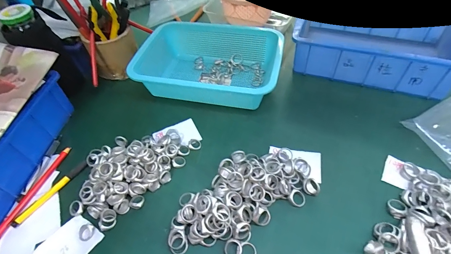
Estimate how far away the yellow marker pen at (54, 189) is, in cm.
38.8
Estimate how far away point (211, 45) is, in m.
0.47
